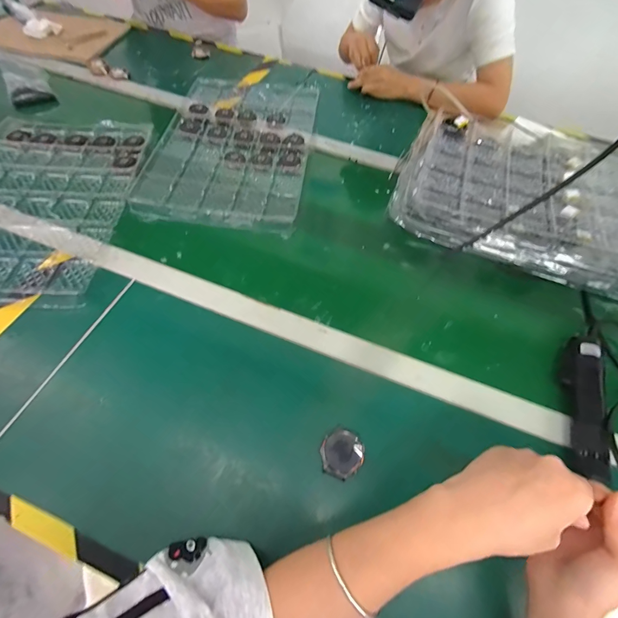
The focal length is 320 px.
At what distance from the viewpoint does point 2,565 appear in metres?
0.891

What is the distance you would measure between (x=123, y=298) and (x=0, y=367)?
16.4 centimetres

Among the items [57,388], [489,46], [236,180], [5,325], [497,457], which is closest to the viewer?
[497,457]

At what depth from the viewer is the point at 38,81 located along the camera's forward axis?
2.560ft

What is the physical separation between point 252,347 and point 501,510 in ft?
1.115

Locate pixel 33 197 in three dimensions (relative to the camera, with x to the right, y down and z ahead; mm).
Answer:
(-490, -198, 569)

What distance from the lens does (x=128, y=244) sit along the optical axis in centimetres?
53.8

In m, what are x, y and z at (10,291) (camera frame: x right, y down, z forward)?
(-0.419, -0.025, 0.450)

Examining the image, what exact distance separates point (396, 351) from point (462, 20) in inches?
31.90

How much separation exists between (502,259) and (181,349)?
1.739ft

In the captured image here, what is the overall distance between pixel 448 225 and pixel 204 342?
0.415m

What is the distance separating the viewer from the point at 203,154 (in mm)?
662

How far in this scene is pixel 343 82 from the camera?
838 mm

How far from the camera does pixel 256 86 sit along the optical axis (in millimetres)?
786

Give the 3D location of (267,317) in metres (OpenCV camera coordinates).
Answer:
(-0.061, 0.013, 0.469)

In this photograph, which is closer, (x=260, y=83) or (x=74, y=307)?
(x=74, y=307)

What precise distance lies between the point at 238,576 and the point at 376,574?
0.110 meters

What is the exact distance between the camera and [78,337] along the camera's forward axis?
0.439 m

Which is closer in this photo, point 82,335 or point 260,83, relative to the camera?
point 82,335

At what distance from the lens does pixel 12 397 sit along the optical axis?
391 millimetres

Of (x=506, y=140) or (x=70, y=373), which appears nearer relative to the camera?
(x=70, y=373)

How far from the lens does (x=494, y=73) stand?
734mm

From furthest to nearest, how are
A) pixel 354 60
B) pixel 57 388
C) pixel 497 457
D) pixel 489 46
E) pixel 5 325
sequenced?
1. pixel 354 60
2. pixel 489 46
3. pixel 5 325
4. pixel 57 388
5. pixel 497 457
